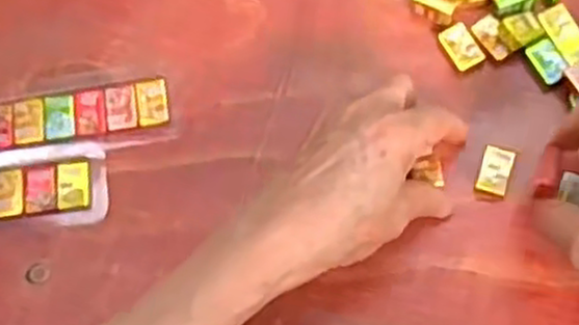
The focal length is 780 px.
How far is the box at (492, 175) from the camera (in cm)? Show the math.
Edge pixels: (501, 147), (487, 197)
Physical span ≈ 2.8 cm
Span in pixels = √((501 - 487)² + (197 - 147)²) = 52 px
Depth = focal length × physical span / span in pixels = 780 × 2.8 / 52 = 42.0 cm
